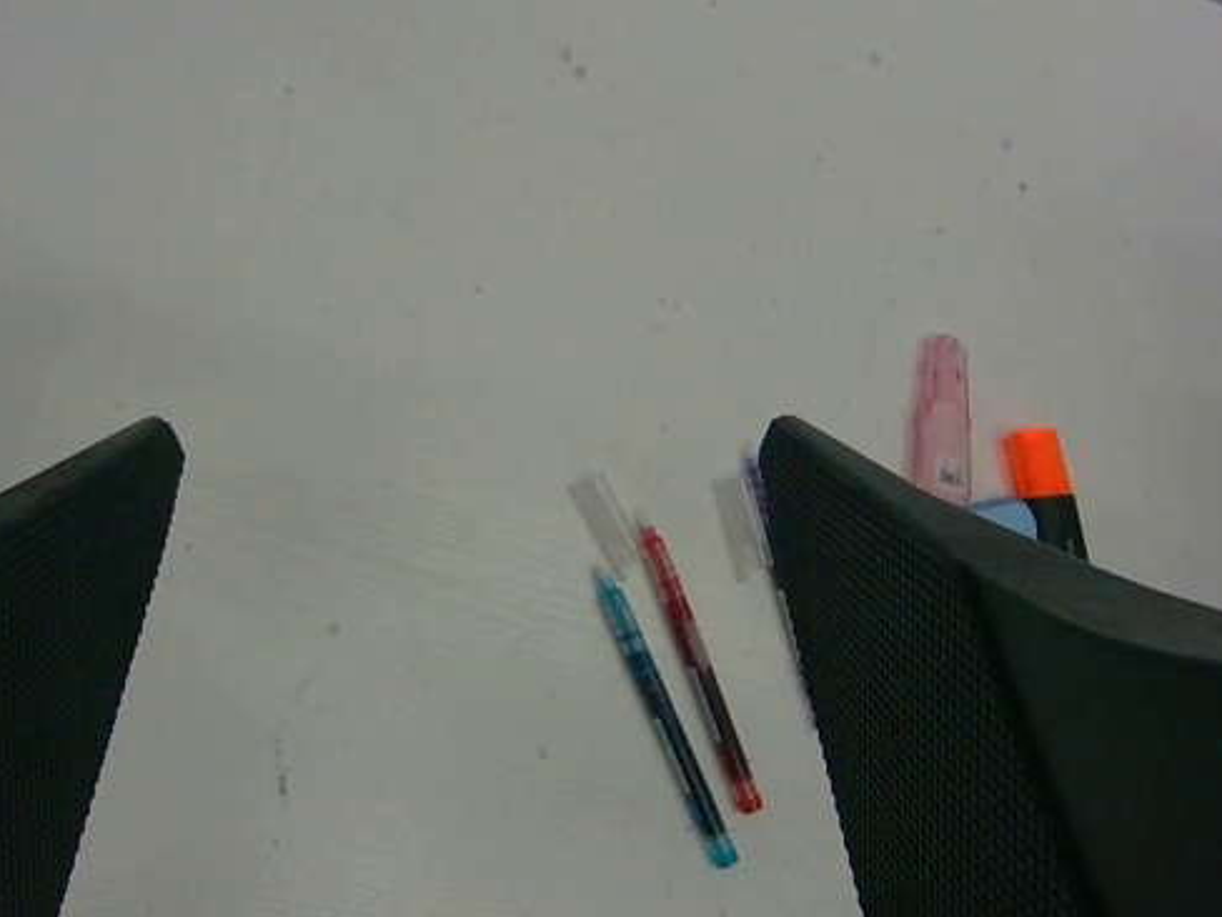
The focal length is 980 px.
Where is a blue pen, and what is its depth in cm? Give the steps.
Pixel: (622, 620)
Edge pixels: (599, 566), (727, 866)
Size in pixels = sqrt((727 - 599)^2 + (866 - 566)^2) = 326 px
Actual size ≈ 12.1 cm
Depth = focal length * actual size / size in pixels = 980 * 12.1 / 326 = 36.4 cm
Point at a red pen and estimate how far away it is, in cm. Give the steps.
Pixel: (672, 592)
Edge pixels: (643, 518), (752, 811)
Size in pixels = sqrt((752 - 643)^2 + (811 - 518)^2) = 313 px
Actual size ≈ 12.0 cm
Depth = focal length * actual size / size in pixels = 980 * 12.0 / 313 = 37.6 cm
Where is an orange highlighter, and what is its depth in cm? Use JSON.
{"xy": [1032, 449], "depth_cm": 46.8}
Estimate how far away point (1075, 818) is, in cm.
7.0
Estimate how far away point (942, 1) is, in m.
0.574
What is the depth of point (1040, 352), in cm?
50.2
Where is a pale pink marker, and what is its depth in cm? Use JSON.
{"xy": [937, 467], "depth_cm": 45.5}
